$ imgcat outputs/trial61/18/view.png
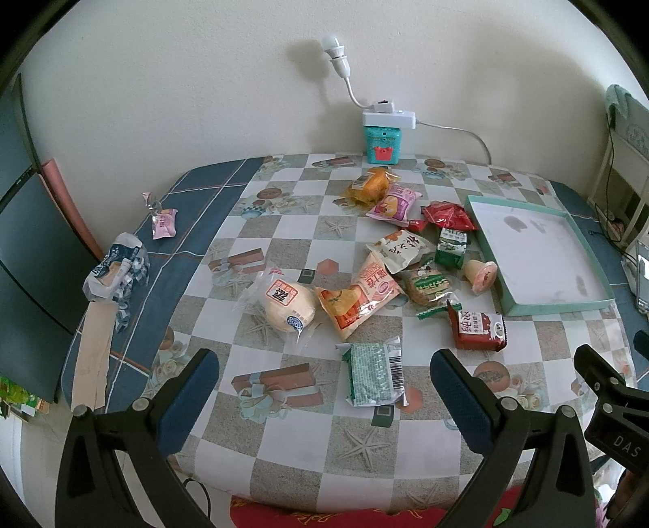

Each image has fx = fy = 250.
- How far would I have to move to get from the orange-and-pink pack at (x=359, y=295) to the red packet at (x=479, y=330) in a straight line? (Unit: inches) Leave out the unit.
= 5.7
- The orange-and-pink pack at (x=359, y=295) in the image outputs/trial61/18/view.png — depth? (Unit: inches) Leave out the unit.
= 10.5
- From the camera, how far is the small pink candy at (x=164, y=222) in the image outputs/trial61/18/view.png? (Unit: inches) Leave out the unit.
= 16.6
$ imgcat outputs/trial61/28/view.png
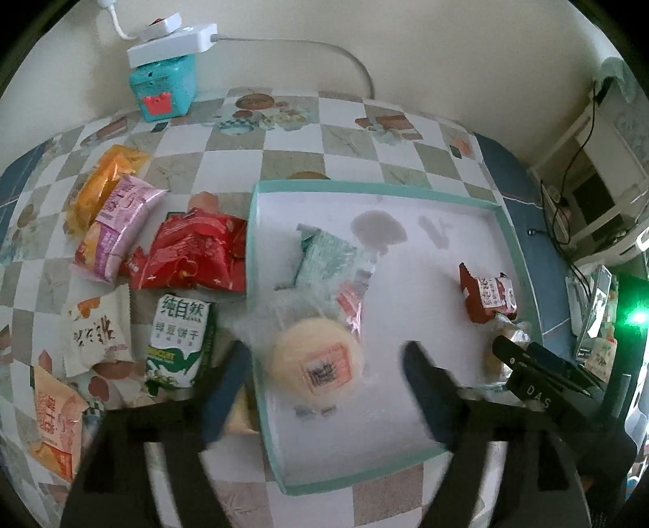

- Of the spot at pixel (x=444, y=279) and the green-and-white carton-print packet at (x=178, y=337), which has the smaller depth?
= green-and-white carton-print packet at (x=178, y=337)
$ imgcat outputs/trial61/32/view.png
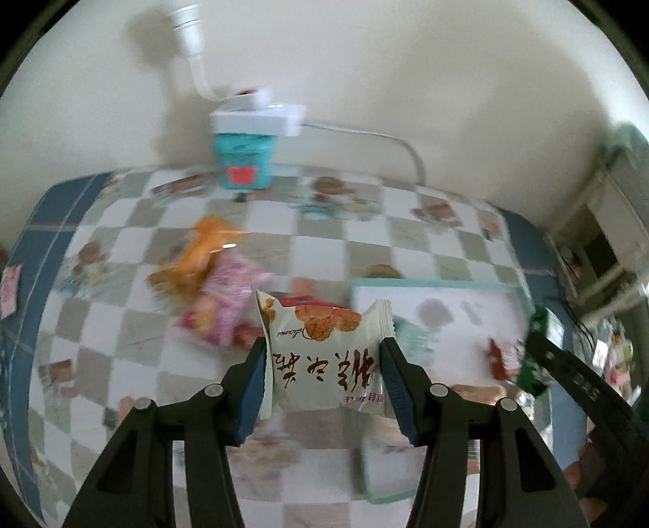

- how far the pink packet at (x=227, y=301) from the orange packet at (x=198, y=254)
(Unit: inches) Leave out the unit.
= 2.6
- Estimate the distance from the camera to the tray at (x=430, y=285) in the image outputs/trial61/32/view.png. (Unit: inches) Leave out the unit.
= 11.1
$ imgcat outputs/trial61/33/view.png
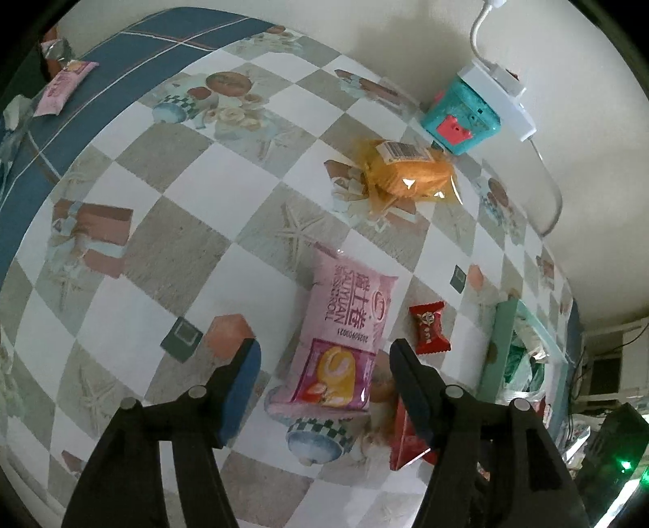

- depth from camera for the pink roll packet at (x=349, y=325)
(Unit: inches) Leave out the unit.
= 5.4
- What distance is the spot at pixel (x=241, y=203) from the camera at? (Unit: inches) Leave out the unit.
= 6.5
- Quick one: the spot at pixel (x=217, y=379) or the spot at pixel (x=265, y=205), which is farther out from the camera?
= spot at pixel (x=265, y=205)
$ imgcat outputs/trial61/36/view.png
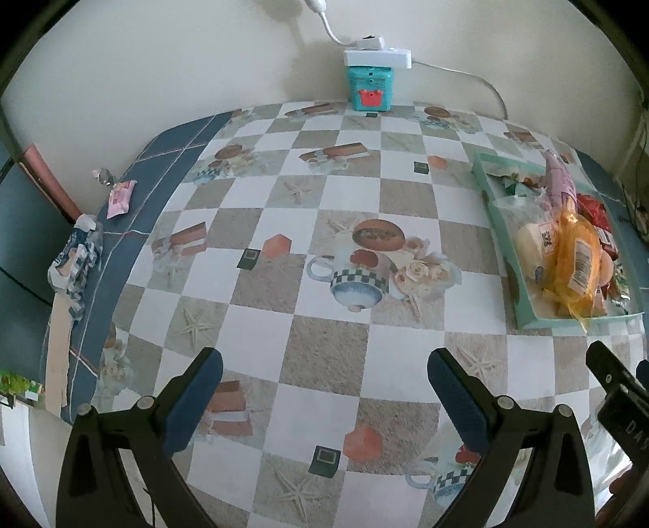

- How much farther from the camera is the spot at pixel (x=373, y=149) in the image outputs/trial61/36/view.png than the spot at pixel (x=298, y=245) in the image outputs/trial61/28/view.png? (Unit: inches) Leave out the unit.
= 4.4
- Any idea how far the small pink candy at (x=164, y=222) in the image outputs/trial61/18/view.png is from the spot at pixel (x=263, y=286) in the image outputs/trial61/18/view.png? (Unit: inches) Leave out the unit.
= 12.4
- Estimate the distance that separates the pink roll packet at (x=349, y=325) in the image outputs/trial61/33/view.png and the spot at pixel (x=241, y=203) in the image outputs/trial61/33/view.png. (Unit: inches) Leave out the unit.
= 4.3
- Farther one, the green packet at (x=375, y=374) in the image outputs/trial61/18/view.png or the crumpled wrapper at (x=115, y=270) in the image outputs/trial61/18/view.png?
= crumpled wrapper
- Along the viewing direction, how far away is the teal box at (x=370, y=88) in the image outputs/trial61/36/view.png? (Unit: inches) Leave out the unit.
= 13.0
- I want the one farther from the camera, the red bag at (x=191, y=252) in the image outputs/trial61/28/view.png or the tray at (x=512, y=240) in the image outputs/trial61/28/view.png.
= tray
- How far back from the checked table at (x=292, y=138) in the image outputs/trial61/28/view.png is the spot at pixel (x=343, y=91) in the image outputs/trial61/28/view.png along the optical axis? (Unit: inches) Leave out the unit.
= 2.2
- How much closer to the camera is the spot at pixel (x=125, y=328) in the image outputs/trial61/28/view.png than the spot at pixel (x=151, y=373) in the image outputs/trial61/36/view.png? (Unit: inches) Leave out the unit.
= 2.5
